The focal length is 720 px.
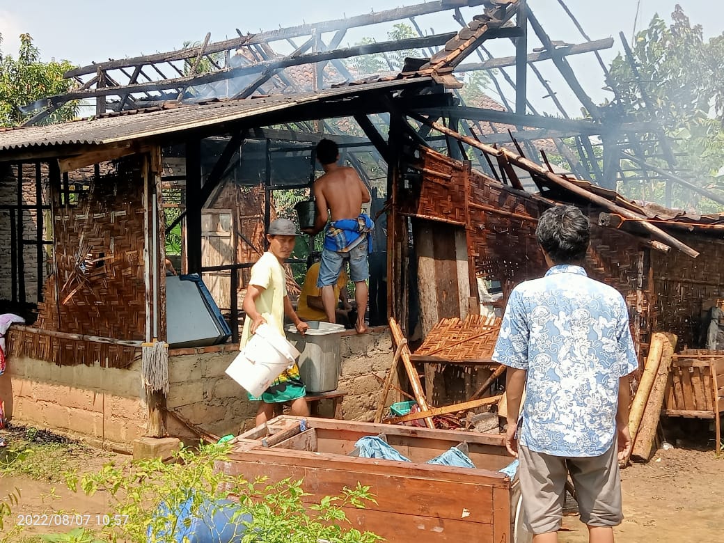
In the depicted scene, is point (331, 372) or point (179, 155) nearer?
point (331, 372)

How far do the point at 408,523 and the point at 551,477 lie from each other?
885mm

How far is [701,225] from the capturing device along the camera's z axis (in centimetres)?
706

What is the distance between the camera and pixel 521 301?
3.50 m

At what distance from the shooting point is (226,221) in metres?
14.0

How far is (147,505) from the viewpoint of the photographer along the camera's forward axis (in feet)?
16.4

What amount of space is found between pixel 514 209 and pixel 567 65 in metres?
5.31

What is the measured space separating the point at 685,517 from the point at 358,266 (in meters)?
3.92

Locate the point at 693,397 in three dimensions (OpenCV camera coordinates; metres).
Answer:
(3.45, 1.32, 7.53)

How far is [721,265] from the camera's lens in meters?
8.62

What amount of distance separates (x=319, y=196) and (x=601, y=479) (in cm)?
471

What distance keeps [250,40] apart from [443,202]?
835 cm

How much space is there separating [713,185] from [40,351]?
14027mm

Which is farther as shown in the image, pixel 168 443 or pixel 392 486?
pixel 168 443

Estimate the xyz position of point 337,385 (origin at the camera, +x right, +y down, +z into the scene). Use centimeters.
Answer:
(-24, 113, 721)

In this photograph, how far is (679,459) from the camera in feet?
23.8

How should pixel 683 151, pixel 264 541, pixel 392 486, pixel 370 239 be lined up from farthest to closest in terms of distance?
pixel 683 151
pixel 370 239
pixel 392 486
pixel 264 541

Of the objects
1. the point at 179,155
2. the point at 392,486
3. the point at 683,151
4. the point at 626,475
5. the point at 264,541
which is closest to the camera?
the point at 264,541

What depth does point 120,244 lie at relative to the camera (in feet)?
22.2

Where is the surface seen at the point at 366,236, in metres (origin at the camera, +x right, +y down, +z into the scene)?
(0.05, -0.38, 7.88)

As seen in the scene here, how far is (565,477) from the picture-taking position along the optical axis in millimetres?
3545

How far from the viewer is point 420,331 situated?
8609mm

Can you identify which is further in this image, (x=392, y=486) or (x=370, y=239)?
(x=370, y=239)
